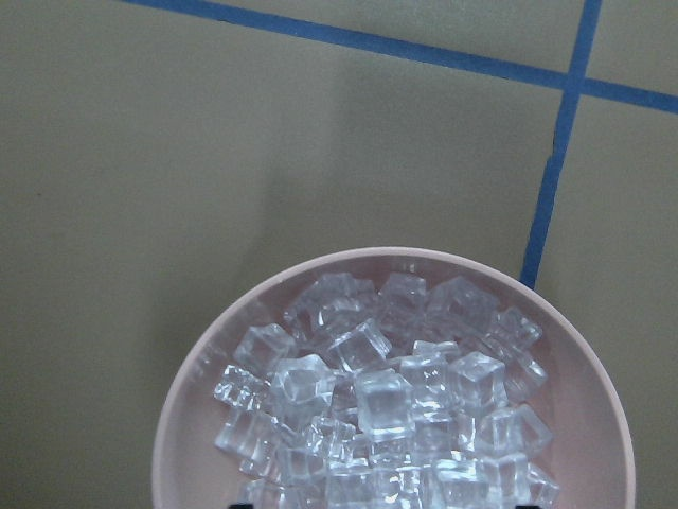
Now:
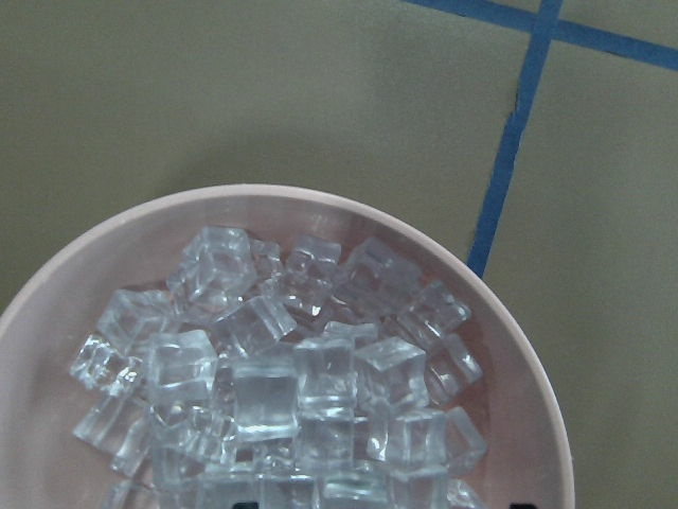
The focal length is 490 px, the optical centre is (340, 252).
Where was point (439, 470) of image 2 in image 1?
[519, 455]
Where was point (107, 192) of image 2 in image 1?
[212, 239]
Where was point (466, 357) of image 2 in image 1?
[532, 364]
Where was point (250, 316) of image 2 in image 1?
[357, 341]
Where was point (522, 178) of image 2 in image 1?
[562, 211]
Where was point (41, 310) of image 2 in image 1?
[209, 348]
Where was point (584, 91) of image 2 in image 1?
[609, 136]
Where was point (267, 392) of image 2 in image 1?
[385, 403]
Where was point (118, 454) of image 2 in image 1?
[252, 458]
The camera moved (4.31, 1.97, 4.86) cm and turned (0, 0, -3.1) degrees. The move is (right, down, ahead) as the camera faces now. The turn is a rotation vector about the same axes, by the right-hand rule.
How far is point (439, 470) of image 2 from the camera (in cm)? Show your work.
Match in image 1: (519, 455)
Lens distortion: small
Without the rotation = (519, 455) rotated by (0, 0, 3.1) degrees = (508, 464)
Disparity in x = 508 - 439 = 69 px
Pixels from centre = 508 - 340 = 168 px
Depth = (focal length * move right - pixels from centre * move ahead) / disparity = (490 * 4.31 - 168 * 4.86) / 69 = (2111.9 - 816.48) / 69 = 1295.42 / 69 = 18.8 cm
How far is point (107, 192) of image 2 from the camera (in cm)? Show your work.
Match in image 1: (212, 239)
Lens distortion: small
Without the rotation = (212, 239) rotated by (0, 0, 3.1) degrees = (213, 232)
Disparity in x = 213 - 107 = 106 px
Pixels from centre = 213 - 340 = -127 px
Depth = (focal length * move right - pixels from centre * move ahead) / disparity = (490 * 4.31 - (-127) * 4.86) / 106 = (2111.9 - (-617.22)) / 106 = 2729.12 / 106 = 25.7 cm
